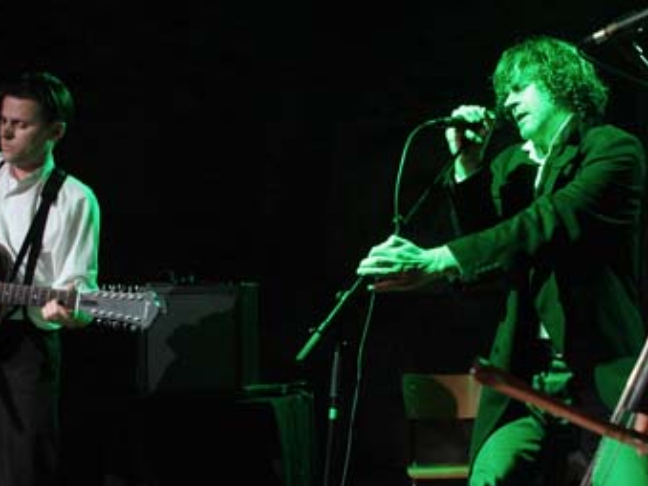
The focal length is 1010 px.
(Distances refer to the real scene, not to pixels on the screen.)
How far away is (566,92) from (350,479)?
4.01 metres

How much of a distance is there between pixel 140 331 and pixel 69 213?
946mm

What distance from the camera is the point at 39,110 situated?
4.25 meters

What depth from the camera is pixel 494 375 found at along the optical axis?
1.67 meters

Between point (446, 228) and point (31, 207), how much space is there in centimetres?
331

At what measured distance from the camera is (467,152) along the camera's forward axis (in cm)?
349

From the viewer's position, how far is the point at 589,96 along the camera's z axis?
3.49 m

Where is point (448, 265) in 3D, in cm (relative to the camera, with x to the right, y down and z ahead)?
(37, 6, 297)

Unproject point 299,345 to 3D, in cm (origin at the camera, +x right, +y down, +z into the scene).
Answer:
(-17, 71, 708)

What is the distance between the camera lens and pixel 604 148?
3.21 meters

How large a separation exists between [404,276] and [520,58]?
104 cm

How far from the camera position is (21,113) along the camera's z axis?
424cm

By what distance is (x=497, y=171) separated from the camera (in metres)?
3.62

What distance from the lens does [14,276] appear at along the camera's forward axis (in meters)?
4.13

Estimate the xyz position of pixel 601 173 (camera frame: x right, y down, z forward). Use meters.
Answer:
(0.88, -0.22, 3.14)

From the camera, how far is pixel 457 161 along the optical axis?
3.51m

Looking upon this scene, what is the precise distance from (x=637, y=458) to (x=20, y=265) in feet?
8.37
